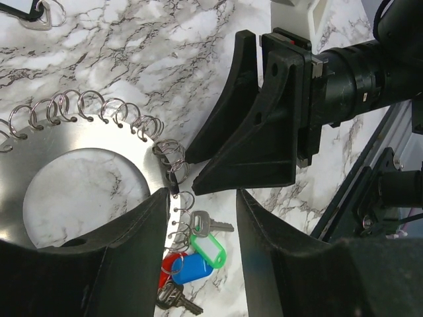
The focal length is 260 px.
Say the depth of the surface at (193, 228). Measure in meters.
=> approximately 0.242 m
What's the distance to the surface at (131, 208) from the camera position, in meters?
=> approximately 0.212 m
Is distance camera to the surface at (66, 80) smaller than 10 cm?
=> no
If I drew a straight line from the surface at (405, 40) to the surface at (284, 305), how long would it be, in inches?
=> approximately 7.2 in
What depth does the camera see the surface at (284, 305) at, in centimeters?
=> approximately 5.8 cm
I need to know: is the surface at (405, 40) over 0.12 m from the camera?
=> yes
